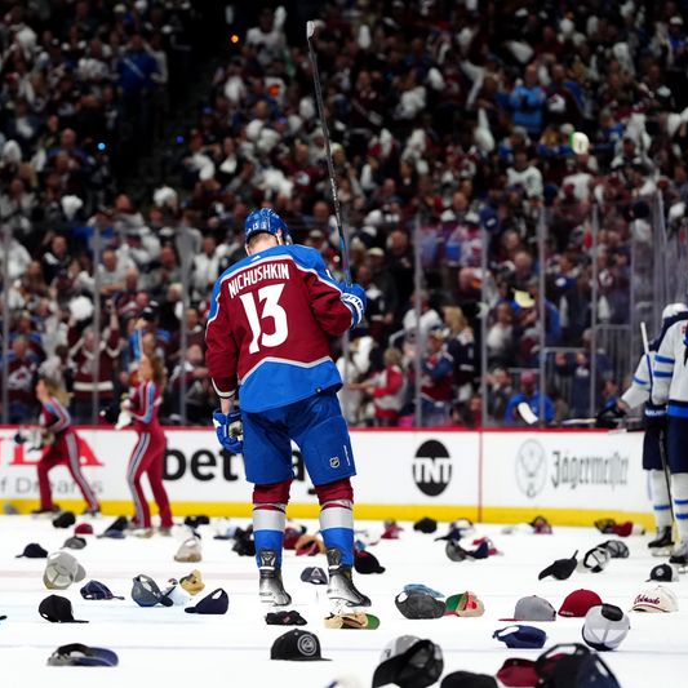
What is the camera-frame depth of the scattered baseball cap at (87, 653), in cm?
1207.8
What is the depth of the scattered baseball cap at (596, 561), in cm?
2143.7
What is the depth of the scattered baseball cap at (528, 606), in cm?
1535.9
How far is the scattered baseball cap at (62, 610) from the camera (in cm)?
1489.1
